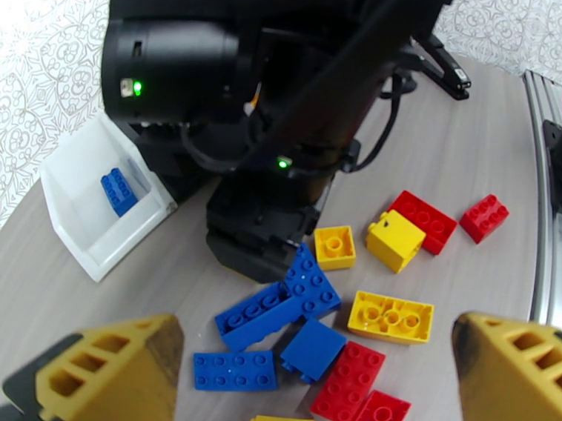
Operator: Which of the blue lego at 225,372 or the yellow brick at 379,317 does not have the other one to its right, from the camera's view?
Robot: The yellow brick
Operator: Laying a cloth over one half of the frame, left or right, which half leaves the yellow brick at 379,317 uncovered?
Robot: Left
